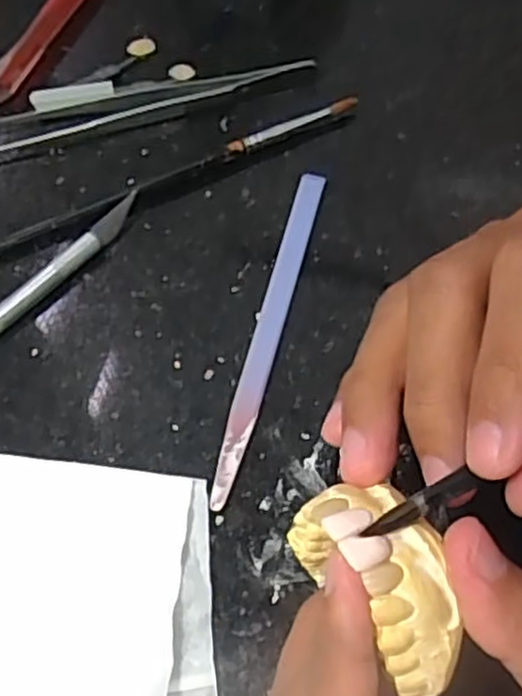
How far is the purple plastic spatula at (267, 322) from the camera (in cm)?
26.7
